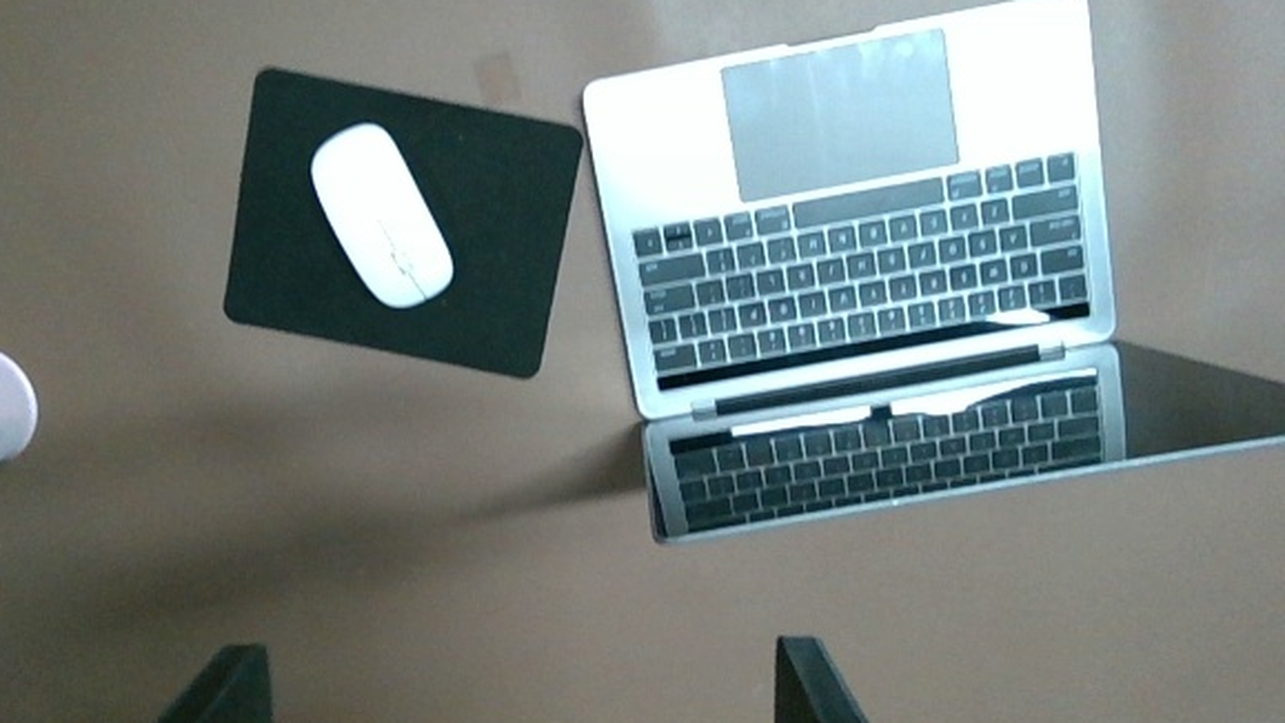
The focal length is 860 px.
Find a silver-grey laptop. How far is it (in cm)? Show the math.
Pixel: (853, 216)
Edge pixels: (618, 288), (1103, 198)
Size in pixels = sqrt((1103 - 618)**2 + (288 - 198)**2) = 493 px
True size ~ 29.9 cm
Depth = focal length * true size / size in pixels = 860 * 29.9 / 493 = 52.2 cm
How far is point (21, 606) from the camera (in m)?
0.589
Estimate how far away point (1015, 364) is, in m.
0.534
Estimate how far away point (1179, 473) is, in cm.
54.6
